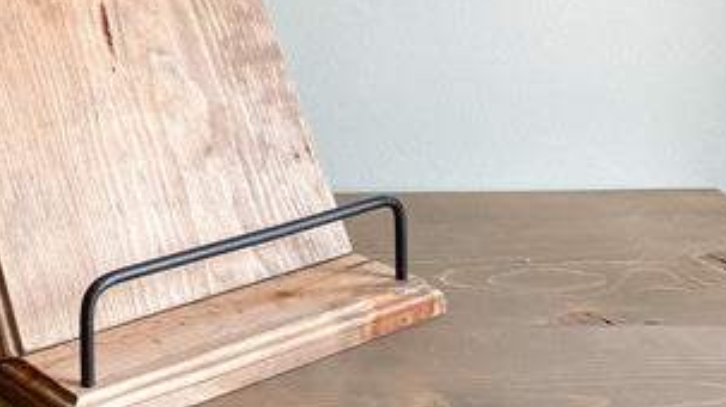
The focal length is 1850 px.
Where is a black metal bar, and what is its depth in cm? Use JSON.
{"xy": [224, 252], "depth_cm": 86.2}
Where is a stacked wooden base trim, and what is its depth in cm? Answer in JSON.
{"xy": [202, 345], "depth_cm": 85.3}
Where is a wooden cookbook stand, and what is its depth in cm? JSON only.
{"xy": [121, 137], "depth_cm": 91.3}
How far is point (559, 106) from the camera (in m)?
1.122
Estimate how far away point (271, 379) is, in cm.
85.6
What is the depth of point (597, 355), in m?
0.881
